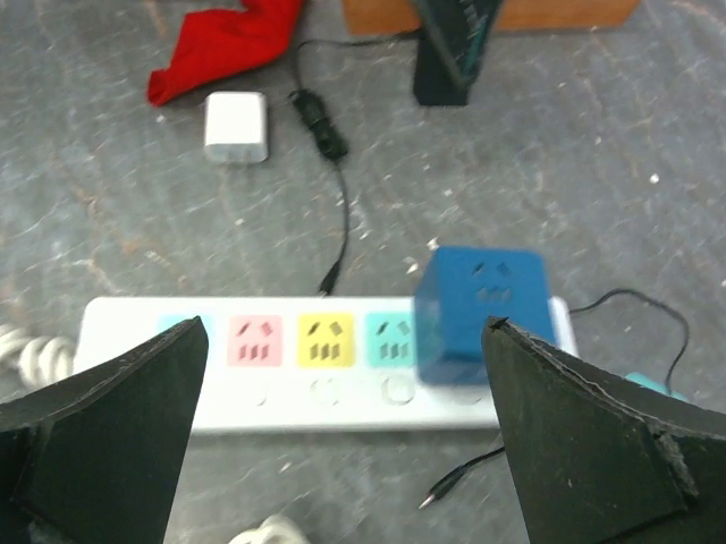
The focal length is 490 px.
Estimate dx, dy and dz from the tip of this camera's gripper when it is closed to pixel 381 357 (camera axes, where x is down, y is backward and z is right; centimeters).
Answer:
(3.4, -14.3, 1.7)

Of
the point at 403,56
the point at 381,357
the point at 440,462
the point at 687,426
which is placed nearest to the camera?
the point at 687,426

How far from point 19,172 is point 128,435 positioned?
32.9 centimetres

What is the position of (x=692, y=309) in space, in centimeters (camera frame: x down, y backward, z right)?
(2.9, -37.4, 24.9)

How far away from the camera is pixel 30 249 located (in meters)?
0.32

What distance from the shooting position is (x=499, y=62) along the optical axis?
0.43 m

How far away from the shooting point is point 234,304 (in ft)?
0.98

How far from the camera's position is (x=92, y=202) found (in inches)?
13.35

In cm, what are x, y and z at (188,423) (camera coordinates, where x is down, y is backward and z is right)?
(4.1, -13.2, -4.7)

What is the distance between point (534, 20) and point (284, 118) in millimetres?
244

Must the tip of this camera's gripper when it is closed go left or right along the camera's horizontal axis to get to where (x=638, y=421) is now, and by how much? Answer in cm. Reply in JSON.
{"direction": "right", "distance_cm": 4.7}

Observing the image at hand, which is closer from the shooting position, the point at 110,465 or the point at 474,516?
the point at 110,465

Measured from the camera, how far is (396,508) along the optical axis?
0.30 metres

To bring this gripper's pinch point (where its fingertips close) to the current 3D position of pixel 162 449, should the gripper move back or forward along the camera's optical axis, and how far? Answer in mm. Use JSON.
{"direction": "back", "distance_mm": 36}

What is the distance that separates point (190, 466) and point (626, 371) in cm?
30.2

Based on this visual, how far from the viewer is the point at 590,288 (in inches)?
14.52

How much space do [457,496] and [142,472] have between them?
0.830 feet

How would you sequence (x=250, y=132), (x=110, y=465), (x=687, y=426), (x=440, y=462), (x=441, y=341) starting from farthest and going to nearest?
(x=250, y=132)
(x=440, y=462)
(x=441, y=341)
(x=110, y=465)
(x=687, y=426)

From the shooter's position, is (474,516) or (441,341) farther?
(474,516)

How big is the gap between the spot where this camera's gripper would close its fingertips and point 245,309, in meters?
0.16

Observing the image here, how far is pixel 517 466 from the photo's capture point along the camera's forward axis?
0.400 feet

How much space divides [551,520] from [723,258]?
1.267 ft

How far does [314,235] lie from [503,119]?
0.19 metres

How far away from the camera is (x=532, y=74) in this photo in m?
0.43

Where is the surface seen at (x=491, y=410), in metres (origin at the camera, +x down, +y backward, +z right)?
(0.084, -0.298, 0.078)

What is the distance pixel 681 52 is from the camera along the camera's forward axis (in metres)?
0.46
